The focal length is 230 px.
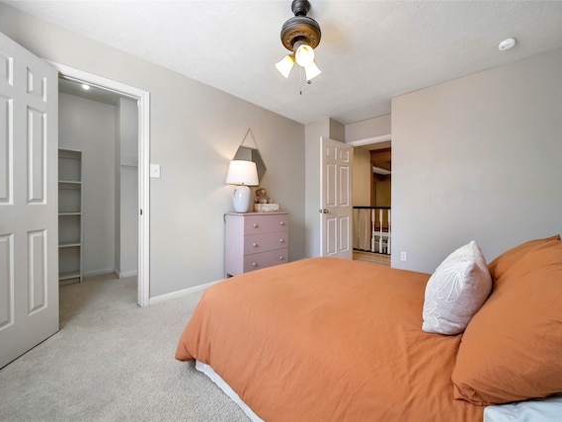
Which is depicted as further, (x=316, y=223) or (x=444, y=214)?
(x=316, y=223)

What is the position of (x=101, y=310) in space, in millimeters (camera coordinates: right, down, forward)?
(-1644, 921, 2264)

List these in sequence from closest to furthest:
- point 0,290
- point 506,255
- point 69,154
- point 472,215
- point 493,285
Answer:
point 493,285, point 506,255, point 0,290, point 472,215, point 69,154

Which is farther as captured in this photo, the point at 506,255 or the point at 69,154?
the point at 69,154

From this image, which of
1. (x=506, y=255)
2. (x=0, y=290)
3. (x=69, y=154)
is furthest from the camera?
(x=69, y=154)

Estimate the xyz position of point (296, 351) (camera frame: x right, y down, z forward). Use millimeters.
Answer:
(59, 493, 823)

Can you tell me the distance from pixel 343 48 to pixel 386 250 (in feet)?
12.8

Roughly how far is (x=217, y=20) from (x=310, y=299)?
2.07 m

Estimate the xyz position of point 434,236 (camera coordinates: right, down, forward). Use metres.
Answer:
(1.81, 0.30, 2.66)

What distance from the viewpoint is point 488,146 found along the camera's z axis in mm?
2297

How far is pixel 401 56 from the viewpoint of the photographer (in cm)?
215

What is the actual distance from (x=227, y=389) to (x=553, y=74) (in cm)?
353

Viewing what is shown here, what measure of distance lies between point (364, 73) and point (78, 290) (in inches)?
157

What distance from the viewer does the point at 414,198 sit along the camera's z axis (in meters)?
2.83

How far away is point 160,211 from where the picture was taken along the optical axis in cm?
248

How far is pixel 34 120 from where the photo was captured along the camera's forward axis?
1734mm

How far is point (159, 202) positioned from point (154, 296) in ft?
3.11

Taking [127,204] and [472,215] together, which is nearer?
[472,215]

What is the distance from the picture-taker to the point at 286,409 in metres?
0.79

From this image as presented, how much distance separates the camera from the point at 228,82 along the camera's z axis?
2.71m

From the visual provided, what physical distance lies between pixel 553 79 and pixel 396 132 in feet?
4.50

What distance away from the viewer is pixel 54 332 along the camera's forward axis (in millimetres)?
1881

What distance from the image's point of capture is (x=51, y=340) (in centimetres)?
179
